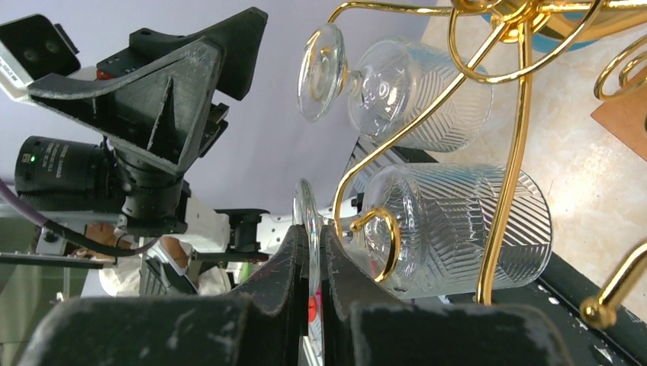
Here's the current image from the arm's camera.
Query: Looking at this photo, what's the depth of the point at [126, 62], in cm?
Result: 25.1cm.
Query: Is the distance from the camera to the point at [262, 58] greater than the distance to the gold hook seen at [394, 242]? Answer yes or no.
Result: Yes.
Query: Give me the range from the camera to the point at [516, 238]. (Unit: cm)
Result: 14.3cm.
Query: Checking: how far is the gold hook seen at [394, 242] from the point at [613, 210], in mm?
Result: 335mm.
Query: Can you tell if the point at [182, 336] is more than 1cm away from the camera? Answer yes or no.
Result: Yes.
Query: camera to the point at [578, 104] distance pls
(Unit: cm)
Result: 37.6cm.
